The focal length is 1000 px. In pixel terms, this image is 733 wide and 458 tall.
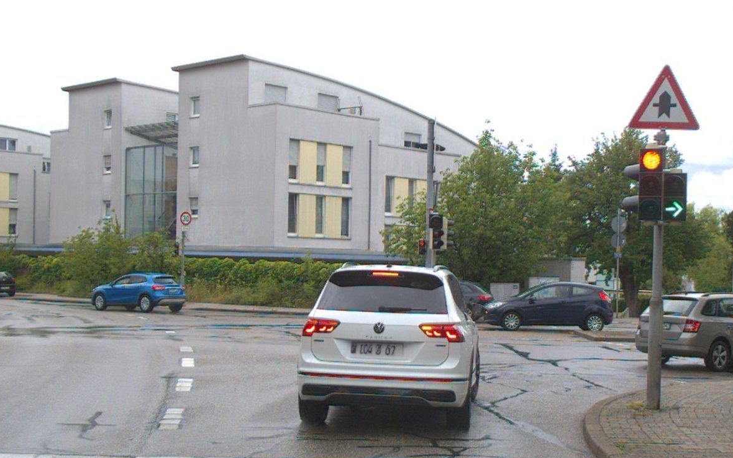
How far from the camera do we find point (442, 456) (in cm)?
884

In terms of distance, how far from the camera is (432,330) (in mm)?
9535

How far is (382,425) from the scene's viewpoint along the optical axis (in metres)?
10.2

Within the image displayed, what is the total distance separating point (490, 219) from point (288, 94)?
22.0 m

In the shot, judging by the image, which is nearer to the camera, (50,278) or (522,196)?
(522,196)

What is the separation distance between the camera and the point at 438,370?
9453 mm

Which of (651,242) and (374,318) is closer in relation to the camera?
(374,318)

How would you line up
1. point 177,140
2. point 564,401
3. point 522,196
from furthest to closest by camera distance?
point 177,140
point 522,196
point 564,401

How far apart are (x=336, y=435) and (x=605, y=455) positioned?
8.39ft

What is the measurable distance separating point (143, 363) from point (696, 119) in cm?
926

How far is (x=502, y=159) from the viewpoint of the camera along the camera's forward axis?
39.9 metres

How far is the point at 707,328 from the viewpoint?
19306 mm

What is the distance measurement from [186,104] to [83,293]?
1282cm

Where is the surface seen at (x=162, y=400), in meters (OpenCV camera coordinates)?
(-2.46, 1.98, 12.09)

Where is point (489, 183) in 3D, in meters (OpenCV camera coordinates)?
(5.02, -1.78, 40.93)

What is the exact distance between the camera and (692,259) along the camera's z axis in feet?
202

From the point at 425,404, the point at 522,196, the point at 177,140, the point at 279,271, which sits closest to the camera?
the point at 425,404

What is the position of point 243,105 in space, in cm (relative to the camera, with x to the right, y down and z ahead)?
(-674, -643, 5555)

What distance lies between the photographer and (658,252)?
61.8 metres

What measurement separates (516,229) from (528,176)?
11.3 ft

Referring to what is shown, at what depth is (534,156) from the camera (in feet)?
134

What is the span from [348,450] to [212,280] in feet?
132
